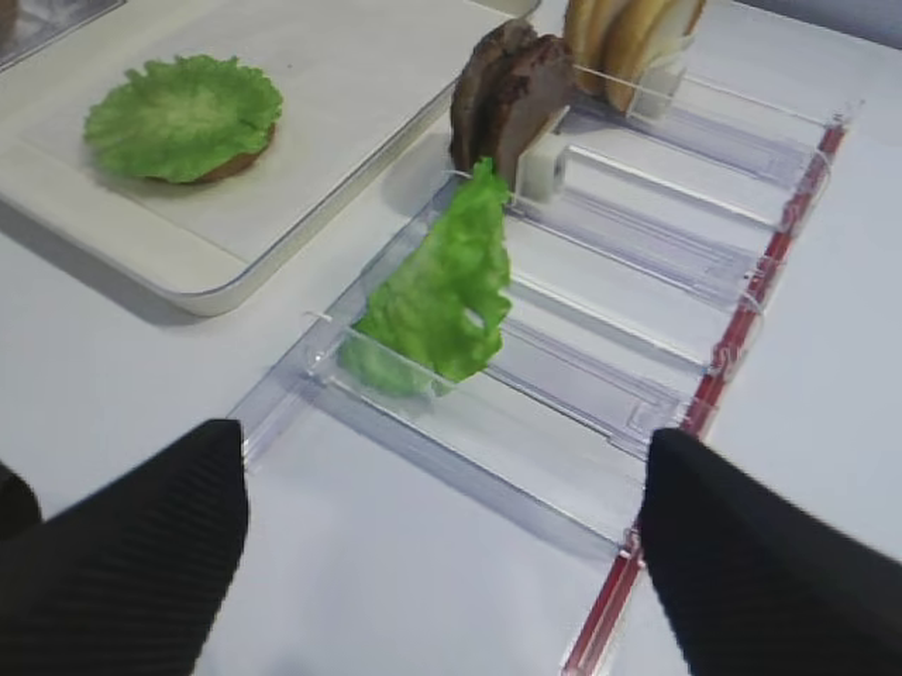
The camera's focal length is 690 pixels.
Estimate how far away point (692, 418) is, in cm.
32.5
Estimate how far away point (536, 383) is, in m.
0.337
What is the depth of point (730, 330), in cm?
35.7
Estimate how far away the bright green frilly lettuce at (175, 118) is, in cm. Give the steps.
True span ≈ 11.3 cm
Endpoints: (95, 154), (267, 79)
Apparent span = √((267 - 95)² + (154 - 79)²) = 188 px
Distance from the camera = focal length × true span / apparent span = 690 × 11.3 / 188 = 41.5 cm
